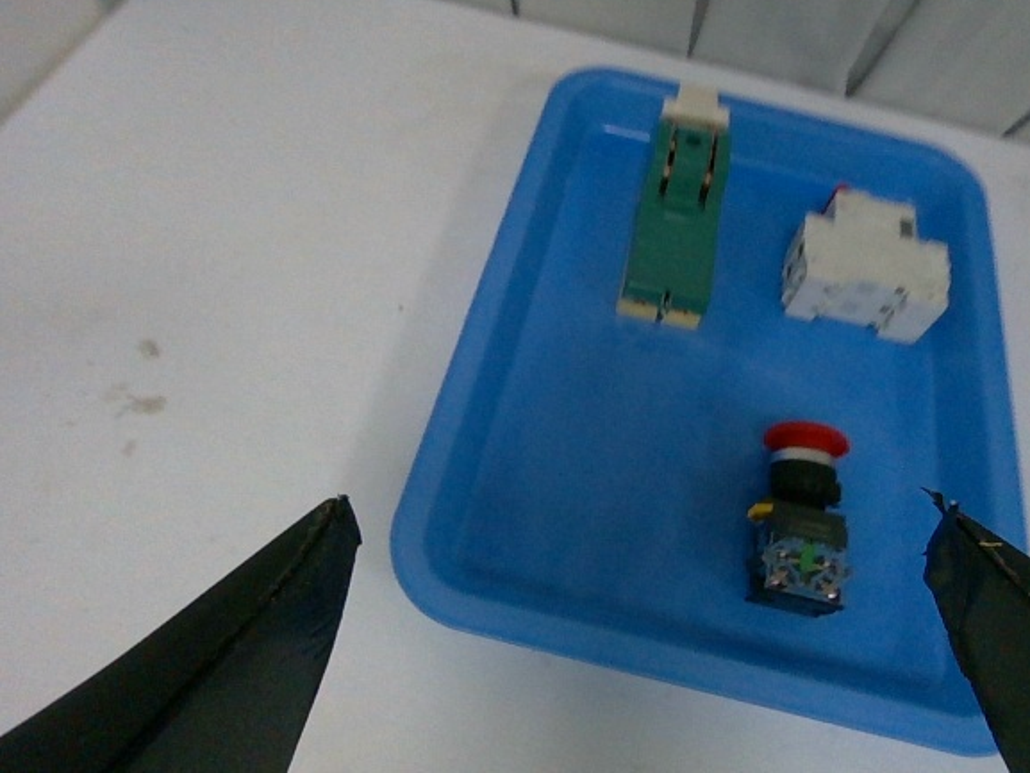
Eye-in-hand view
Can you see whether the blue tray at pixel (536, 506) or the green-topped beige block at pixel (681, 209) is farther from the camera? the green-topped beige block
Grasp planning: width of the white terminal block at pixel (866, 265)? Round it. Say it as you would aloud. eight centimetres
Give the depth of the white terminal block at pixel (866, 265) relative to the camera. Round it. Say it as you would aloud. thirty-six centimetres
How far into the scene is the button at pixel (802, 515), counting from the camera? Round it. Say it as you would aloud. twenty-nine centimetres
